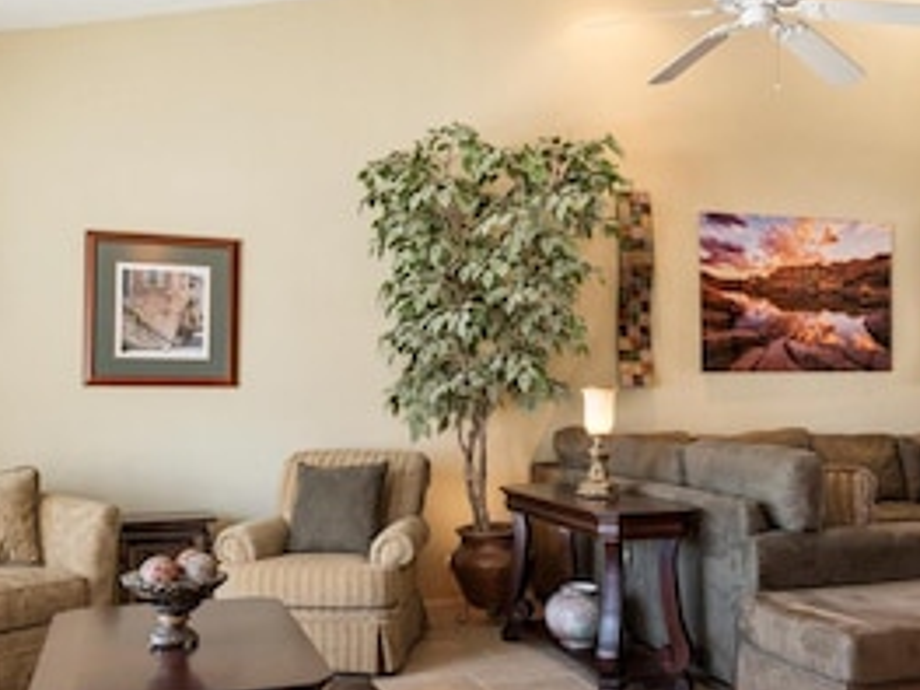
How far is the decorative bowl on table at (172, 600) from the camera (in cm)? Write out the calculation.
Endpoints: (120, 583), (224, 583)
Real size ≈ 29.7 cm
Apparent size = 224 − 120 = 104 px
Focal length ≈ 1090 px
Depth = focal length × real size / apparent size = 1090 × 29.7 / 104 = 311.3 cm
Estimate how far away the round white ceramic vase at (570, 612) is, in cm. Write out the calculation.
Endpoints: (573, 580), (574, 652)
Real size ≈ 31.5 cm
Apparent size = √((574 − 573)² + (652 − 580)²) = 72 px
Depth = focal length × real size / apparent size = 1090 × 31.5 / 72 = 476.9 cm
